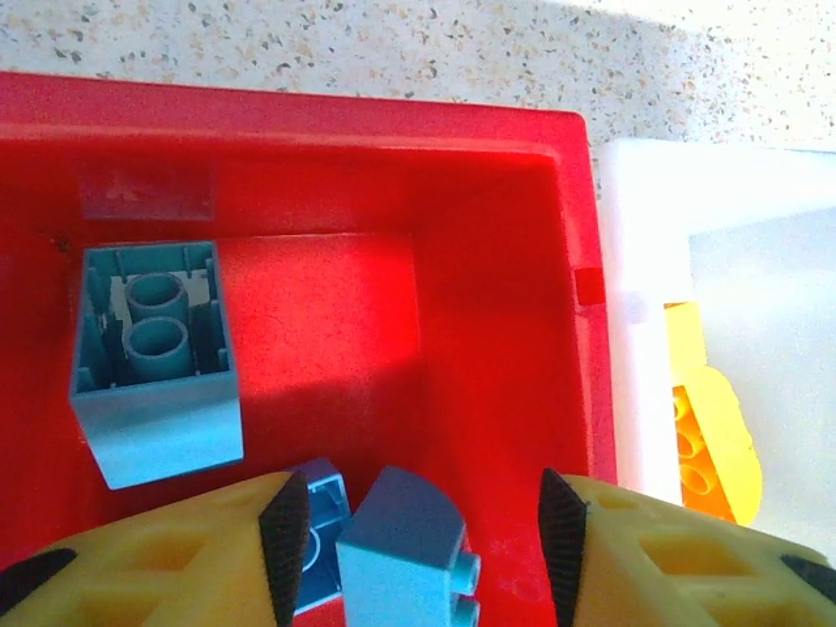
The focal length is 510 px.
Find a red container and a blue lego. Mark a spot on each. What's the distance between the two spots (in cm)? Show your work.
Red container: at (410, 255), depth: about 16.4 cm
Blue lego: at (154, 404), depth: about 10.6 cm
Offset across the image: about 6.5 cm
Depth offset = 16.4 - 10.6 = 5.8 cm
Straight-line distance = sqrt(offset across the image^2 + depth offset^2) = sqrt(6.5^2 + 5.8^2) = 8.7 cm
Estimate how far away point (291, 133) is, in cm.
8.0
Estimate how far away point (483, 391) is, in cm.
13.4
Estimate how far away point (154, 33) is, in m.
0.14
